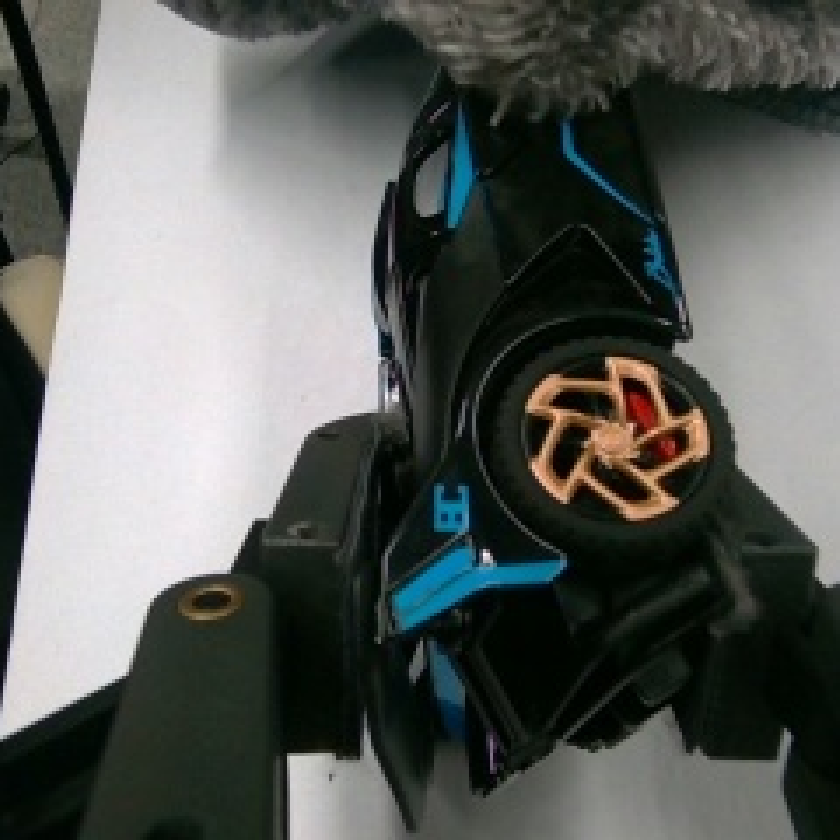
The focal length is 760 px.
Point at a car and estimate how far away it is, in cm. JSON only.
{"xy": [572, 582], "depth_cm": 6.2}
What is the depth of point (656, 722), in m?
0.117
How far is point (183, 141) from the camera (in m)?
0.189
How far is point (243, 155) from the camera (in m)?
0.185
